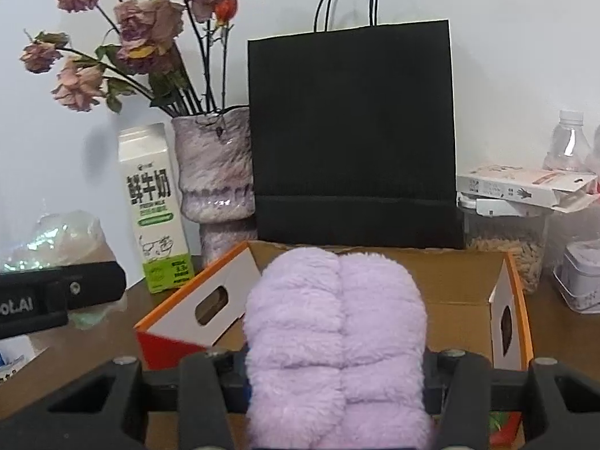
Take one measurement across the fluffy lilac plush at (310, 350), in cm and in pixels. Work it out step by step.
True size ≈ 4.3 cm
Opposite edges: (249, 350), (422, 350)
Apparent size = 422 - 249 = 173 px
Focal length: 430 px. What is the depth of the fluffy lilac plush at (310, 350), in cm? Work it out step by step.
Distance from the camera = focal length × true size / apparent size = 430 × 4.3 / 173 = 10.7 cm
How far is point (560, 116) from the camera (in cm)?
47.3
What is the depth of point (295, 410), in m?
0.086
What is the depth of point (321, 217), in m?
0.519
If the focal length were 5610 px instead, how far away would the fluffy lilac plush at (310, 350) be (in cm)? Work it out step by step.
Distance from the camera = focal length × true size / apparent size = 5610 × 4.3 / 173 = 139.4 cm
